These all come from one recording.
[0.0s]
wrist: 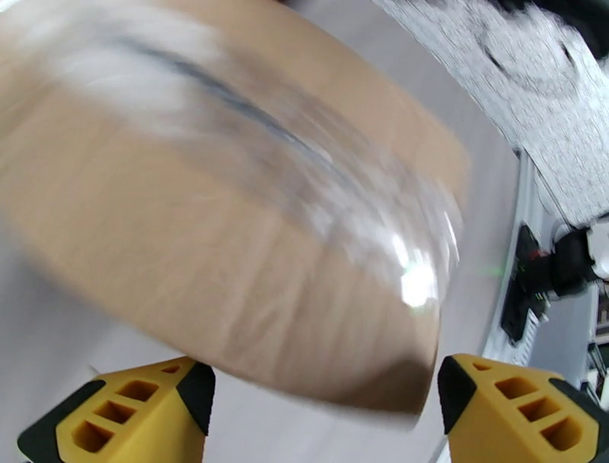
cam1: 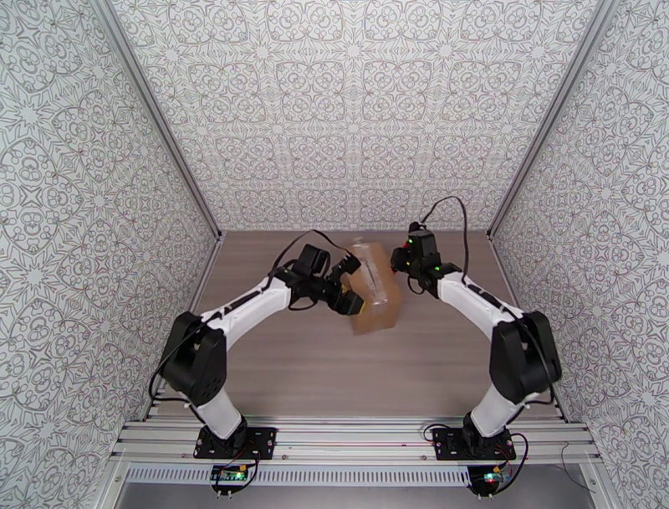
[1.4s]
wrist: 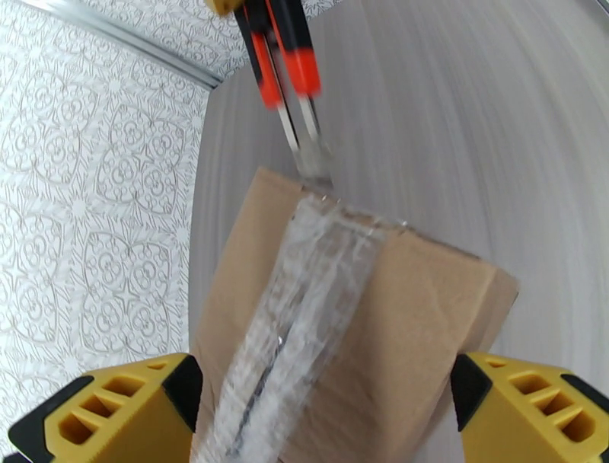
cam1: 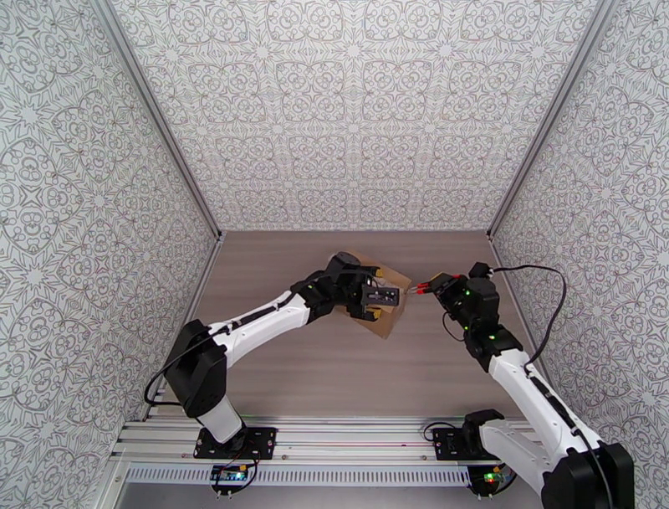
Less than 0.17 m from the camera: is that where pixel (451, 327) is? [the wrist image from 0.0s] No
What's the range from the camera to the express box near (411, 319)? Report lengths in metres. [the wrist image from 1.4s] 0.107
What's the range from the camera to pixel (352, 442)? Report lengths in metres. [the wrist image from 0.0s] 0.236
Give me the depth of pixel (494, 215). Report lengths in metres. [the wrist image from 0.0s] 0.434
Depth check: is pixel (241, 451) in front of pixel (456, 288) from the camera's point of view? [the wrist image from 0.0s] Yes
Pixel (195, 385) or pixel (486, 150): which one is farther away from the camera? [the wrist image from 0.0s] pixel (486, 150)
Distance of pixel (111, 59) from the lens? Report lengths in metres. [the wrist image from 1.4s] 0.471
